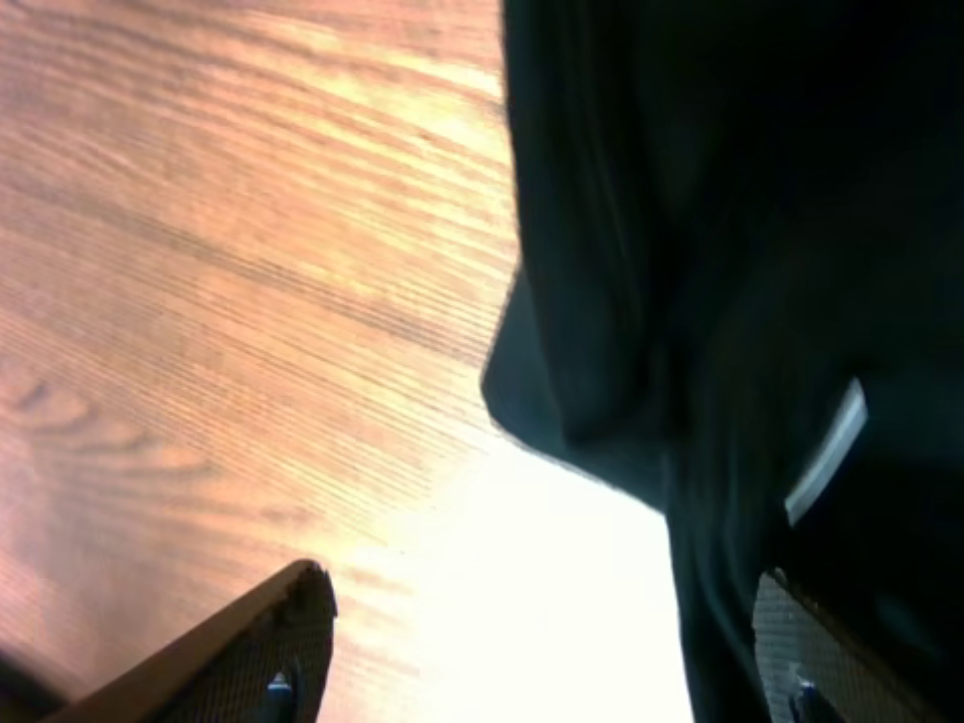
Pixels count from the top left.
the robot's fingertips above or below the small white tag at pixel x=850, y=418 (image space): below
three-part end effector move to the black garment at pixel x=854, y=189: 0.071 metres right; 0.044 metres up; 0.081 metres forward
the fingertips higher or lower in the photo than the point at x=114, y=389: lower
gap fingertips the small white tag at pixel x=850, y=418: 0.102 metres
